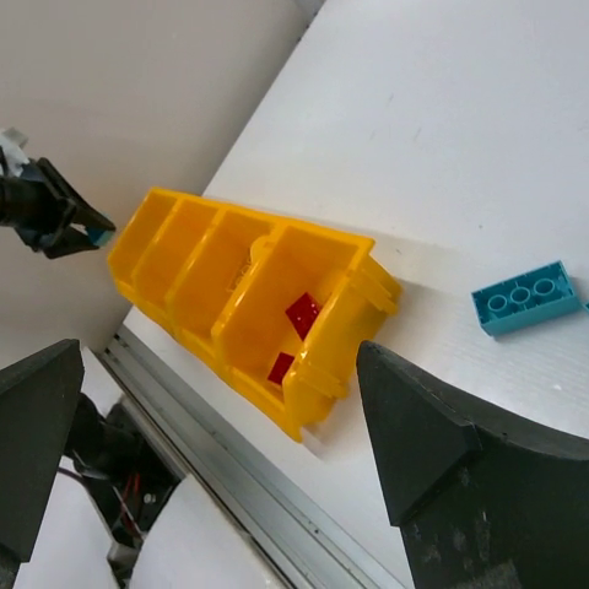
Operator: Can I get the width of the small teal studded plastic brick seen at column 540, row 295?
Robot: My estimate is 1.5 inches.
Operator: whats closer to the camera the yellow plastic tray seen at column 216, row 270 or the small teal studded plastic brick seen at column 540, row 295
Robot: The small teal studded plastic brick sits closer.
